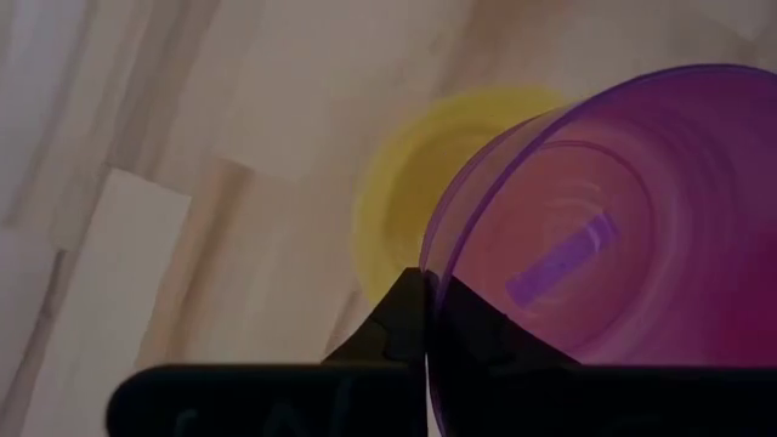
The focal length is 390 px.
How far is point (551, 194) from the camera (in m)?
0.124
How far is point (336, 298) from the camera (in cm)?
20.9
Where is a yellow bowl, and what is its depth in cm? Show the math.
Location: (417, 164)
Opposite edges: (353, 256), (504, 89)
Apparent span = sqrt((504 - 353)^2 + (256 - 89)^2) = 225 px
Real span: about 11.3 cm
Depth = focal length * real span / apparent span = 390 * 11.3 / 225 = 19.6 cm
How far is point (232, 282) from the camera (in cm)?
20.4
